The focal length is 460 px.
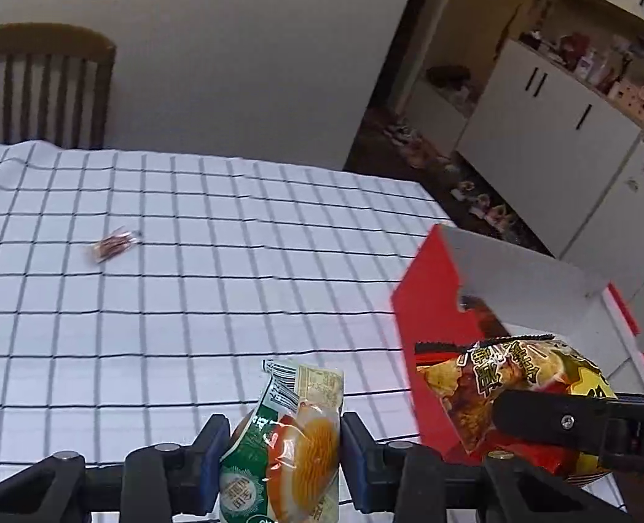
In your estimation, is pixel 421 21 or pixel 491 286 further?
pixel 421 21

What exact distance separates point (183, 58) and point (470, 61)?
2.395 meters

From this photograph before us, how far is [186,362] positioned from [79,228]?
0.196 metres

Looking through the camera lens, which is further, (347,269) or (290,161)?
(290,161)

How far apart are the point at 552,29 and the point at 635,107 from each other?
789 millimetres

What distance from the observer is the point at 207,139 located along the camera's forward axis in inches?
49.79

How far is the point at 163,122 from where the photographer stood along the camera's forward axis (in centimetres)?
117.6

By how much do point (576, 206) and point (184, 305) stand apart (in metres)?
2.012

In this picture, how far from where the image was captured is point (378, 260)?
0.541m

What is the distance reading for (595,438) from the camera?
110mm

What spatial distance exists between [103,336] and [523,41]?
103.29 inches

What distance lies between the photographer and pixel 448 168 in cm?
258.2

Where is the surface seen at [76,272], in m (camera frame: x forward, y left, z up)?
(0.381, 0.224, -0.006)

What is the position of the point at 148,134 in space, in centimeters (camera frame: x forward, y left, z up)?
(118.3, 47.2, 36.2)

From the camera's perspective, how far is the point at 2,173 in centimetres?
43.4

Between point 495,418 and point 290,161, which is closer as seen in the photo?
point 495,418

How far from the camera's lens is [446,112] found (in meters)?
2.690

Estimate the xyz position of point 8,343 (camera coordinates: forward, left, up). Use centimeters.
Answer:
(30.3, 25.1, -6.0)

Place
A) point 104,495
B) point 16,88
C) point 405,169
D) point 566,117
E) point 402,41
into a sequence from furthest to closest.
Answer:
point 402,41
point 405,169
point 566,117
point 16,88
point 104,495

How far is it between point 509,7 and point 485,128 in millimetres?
959

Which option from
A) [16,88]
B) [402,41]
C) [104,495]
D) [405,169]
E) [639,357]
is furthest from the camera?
[402,41]

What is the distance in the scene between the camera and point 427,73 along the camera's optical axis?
289.1 centimetres

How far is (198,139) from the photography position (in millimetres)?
1255
